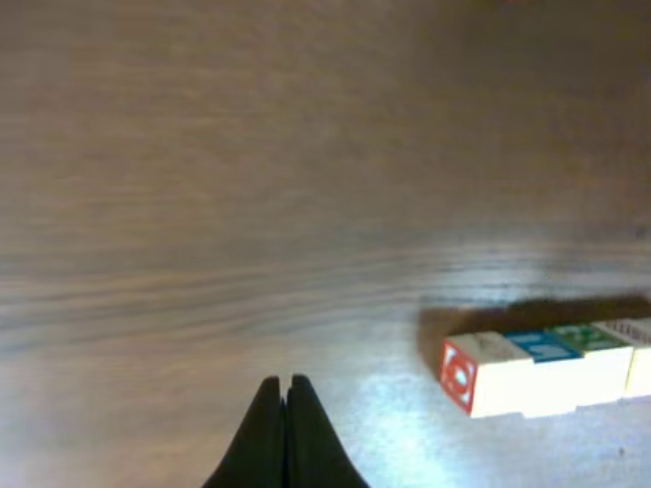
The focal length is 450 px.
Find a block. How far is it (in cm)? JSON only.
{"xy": [487, 365], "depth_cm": 20.7}
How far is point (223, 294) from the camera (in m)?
0.20
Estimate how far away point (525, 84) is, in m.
0.21
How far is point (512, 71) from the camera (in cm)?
20.5
